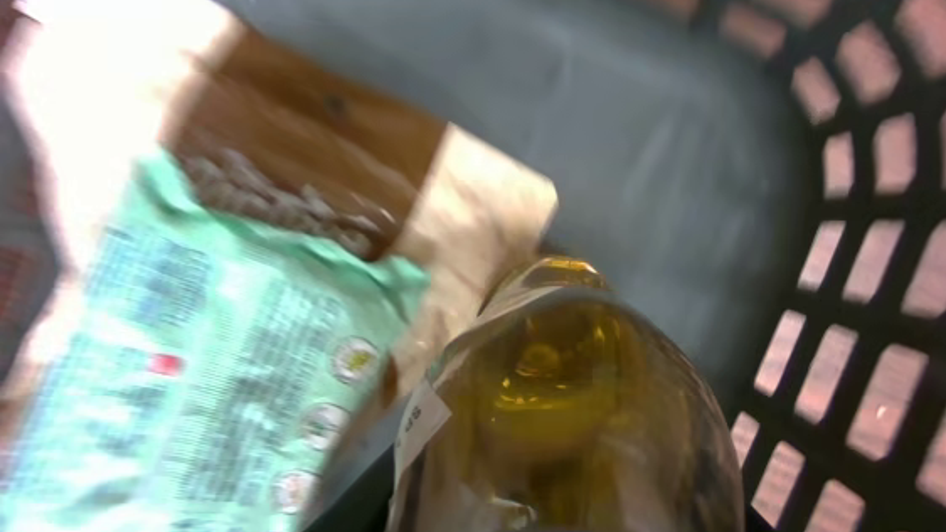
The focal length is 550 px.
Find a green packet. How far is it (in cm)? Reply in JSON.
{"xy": [214, 374], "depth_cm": 14.0}
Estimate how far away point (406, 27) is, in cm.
19.2
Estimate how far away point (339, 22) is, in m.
0.191
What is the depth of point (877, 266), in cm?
15.1
